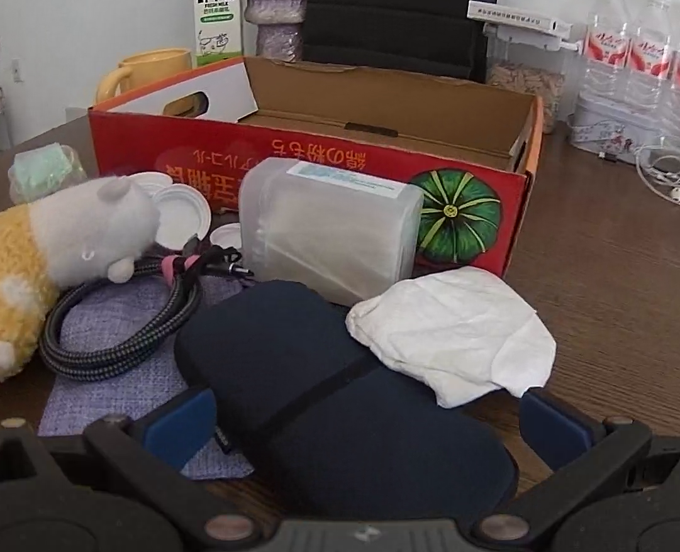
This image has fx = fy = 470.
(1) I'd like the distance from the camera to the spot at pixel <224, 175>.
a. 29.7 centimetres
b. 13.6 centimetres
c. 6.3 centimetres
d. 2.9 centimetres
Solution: a.
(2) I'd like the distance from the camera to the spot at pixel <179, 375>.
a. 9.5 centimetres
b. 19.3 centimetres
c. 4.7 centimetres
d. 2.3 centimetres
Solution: b.
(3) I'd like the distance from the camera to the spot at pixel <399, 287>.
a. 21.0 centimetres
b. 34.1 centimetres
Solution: a.
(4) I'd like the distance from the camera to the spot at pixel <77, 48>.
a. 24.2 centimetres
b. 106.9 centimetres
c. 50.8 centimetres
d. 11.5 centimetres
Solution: b.
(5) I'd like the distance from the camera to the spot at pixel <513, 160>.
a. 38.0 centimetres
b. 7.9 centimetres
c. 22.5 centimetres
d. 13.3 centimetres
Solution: a.
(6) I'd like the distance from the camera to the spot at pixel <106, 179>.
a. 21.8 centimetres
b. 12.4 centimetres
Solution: a.
